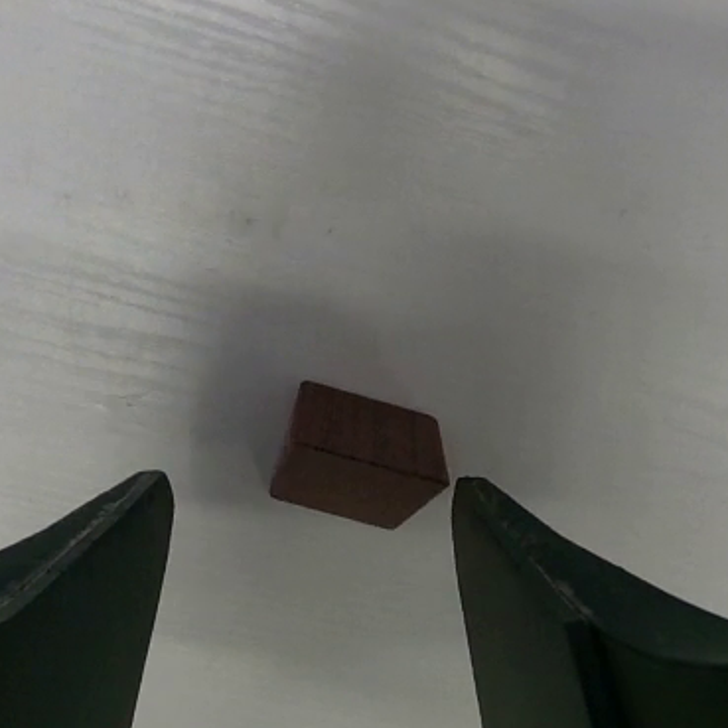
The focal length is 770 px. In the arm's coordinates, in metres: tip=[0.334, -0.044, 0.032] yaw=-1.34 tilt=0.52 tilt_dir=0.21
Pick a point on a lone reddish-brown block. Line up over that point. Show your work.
Lone reddish-brown block: at (358, 456)
Spot straight below the gripper: (311, 482)
Error right in the image ≈ 0.009 m
Error up in the image ≈ 0.007 m
Image right, in the arm's axes = (cos(yaw), sin(yaw)) = (cos(-1.34), sin(-1.34)) = (0.229, -0.973)
Image up, in the arm's axes = (-sin(yaw), cos(yaw)) = (0.973, 0.229)
Move = error right × image right + error up × image up = 0.009 × (0.229, -0.973) + 0.007 × (0.973, 0.229) = (0.009, -0.007) m
Goal = tip + move = (0.334, -0.044) + (0.009, -0.007) = (0.343, -0.051) m
Length of the move = √(0.009² + (-0.007)²) = 0.011 m
Already lined up (within 0.02 m)? 0.011 < 0.02, so yes
